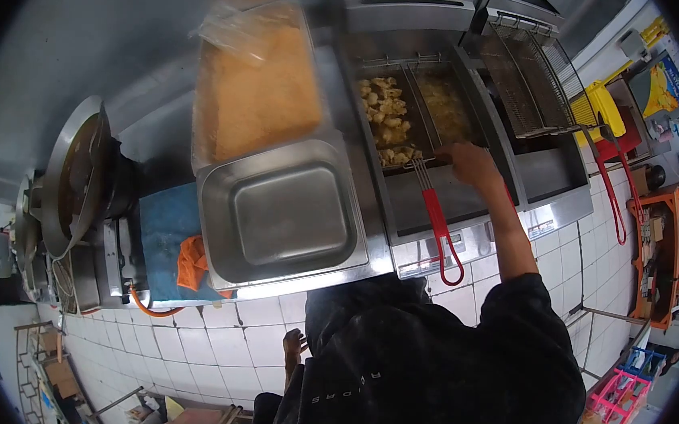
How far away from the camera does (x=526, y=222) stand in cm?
81.5

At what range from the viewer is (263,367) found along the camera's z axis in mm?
1324

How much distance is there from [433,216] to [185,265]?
0.651 meters

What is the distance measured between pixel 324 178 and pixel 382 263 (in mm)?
244

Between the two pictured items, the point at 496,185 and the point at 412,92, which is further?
the point at 412,92

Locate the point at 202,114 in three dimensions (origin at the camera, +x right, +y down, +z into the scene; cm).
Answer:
(-35.2, -25.2, 52.9)

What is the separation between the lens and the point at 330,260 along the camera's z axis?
1.853ft

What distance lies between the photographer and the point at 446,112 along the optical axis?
692 mm

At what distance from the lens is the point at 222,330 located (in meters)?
1.380

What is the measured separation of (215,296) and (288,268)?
23.6 centimetres

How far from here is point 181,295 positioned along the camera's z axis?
0.574 meters

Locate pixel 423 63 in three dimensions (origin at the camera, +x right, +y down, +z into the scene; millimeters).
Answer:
(280, -495, 677)

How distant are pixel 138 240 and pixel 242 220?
44.5cm

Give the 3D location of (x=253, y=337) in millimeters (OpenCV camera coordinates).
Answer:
(-544, 800, 1352)

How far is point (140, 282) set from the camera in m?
0.602

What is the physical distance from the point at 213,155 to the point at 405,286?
557 millimetres

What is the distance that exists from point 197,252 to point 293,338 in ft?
1.165

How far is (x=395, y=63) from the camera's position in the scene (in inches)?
25.88

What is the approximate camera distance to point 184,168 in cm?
68.1
